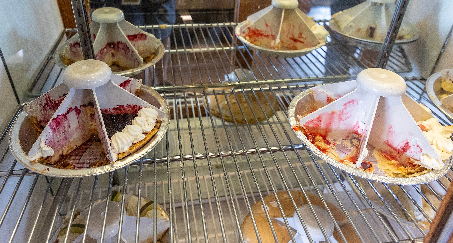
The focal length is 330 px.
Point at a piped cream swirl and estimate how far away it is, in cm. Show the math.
Location: (134, 131)
Edge pixels: (112, 151), (156, 110)
Span in pixels = √((156 − 112)² + (151 − 110)²) = 60 px
Actual span ≈ 8.9 cm
Depth = focal length × actual span / span in pixels = 330 × 8.9 / 60 = 49.0 cm
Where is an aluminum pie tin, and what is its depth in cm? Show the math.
Location: (29, 137)
Edge pixels: (13, 155), (168, 126)
Span in pixels = √((168 − 13)² + (155 − 126)²) = 158 px
Actual span ≈ 22.7 cm
Depth = focal length × actual span / span in pixels = 330 × 22.7 / 158 = 47.4 cm
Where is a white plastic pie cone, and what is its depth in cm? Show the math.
Location: (374, 119)
Edge pixels: (303, 117), (436, 153)
Span in pixels = √((436 − 303)² + (153 − 117)²) = 138 px
Actual span ≈ 22.2 cm
Depth = focal length × actual span / span in pixels = 330 × 22.2 / 138 = 53.1 cm
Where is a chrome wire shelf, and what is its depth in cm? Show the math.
Location: (222, 56)
Edge pixels: (43, 61), (407, 59)
Span in pixels = √((407 − 43)² + (61 − 59)²) = 364 px
Actual span ≈ 88.5 cm
Depth = focal length × actual span / span in pixels = 330 × 88.5 / 364 = 80.2 cm
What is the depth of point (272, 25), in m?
0.800
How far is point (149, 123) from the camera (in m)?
0.519
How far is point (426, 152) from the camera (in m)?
0.489
